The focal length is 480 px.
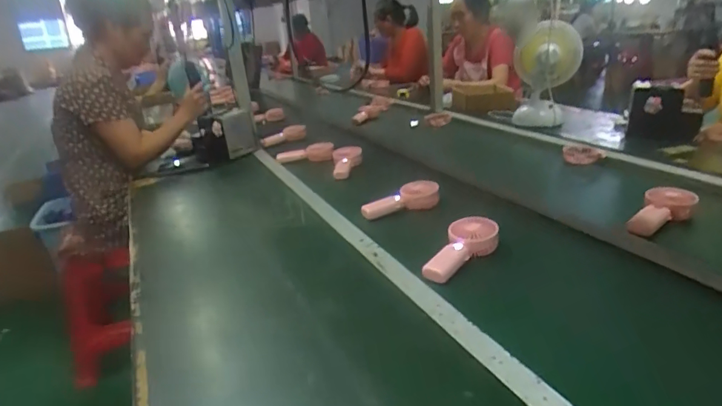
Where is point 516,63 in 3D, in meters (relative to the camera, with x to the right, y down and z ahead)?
(0.528, -0.471, 1.618)

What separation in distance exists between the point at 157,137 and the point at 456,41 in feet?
4.392

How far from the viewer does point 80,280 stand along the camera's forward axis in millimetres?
1641

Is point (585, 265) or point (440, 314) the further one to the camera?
point (585, 265)

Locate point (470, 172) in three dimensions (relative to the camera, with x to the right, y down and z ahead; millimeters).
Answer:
(367, -103, 1602)

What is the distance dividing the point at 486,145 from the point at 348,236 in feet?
2.590

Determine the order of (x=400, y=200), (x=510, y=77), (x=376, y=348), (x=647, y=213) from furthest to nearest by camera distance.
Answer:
(x=510, y=77) > (x=400, y=200) > (x=647, y=213) > (x=376, y=348)

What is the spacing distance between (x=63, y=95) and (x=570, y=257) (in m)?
1.419

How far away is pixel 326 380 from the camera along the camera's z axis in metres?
0.619

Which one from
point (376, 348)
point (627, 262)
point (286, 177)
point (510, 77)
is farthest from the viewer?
point (510, 77)

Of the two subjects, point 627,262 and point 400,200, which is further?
point 400,200

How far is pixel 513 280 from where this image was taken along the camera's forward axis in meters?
0.787

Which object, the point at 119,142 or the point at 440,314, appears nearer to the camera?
the point at 440,314

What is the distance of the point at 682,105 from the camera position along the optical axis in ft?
4.329

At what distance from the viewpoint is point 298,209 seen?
1.079 m

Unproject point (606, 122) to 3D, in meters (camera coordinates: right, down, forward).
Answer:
(0.776, -0.254, 1.512)

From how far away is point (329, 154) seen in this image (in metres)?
1.439

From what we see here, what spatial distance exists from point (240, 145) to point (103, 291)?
689 millimetres

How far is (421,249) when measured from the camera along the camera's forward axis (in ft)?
3.752

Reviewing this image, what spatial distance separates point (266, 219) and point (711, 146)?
115.9 cm

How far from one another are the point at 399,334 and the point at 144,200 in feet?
3.344

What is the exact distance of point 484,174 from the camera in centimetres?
159.4

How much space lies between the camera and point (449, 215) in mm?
1089
